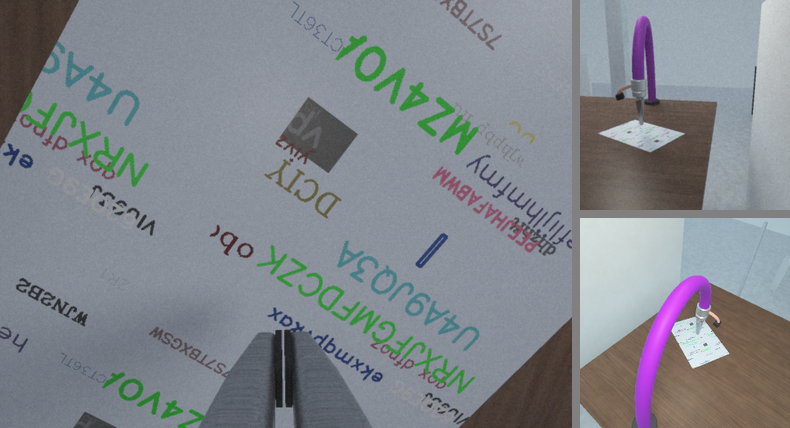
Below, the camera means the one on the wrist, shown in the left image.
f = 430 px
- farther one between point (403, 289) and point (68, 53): point (403, 289)
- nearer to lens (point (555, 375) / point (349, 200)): point (349, 200)
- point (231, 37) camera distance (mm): 135
